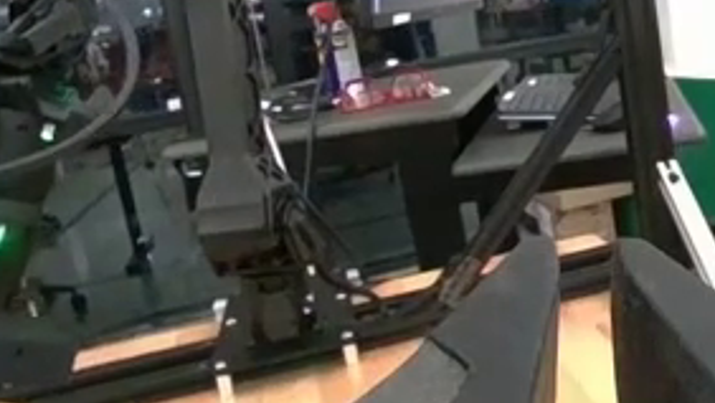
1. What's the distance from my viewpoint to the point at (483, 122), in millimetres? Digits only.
1337
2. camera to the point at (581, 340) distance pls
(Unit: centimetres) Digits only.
68.5
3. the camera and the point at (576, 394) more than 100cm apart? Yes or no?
No.
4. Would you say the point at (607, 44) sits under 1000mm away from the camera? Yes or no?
Yes.
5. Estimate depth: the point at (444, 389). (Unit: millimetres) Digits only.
65
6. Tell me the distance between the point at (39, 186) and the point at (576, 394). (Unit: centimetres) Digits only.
38.1
